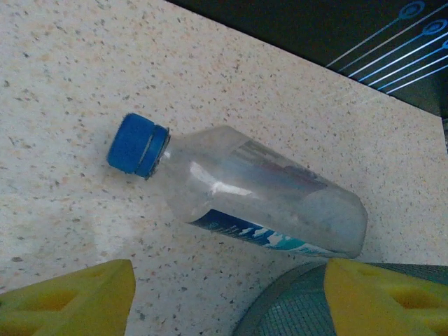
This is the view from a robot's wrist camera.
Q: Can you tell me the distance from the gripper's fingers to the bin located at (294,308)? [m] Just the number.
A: 0.096
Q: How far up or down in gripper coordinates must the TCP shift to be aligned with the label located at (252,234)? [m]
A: down by 0.026
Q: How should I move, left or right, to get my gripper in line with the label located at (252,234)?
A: right
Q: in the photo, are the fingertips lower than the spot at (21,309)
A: no
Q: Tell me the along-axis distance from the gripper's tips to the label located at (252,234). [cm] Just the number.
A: 5.2
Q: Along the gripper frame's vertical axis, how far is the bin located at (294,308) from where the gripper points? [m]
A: down by 0.076
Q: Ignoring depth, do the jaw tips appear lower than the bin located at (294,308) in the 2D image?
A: no
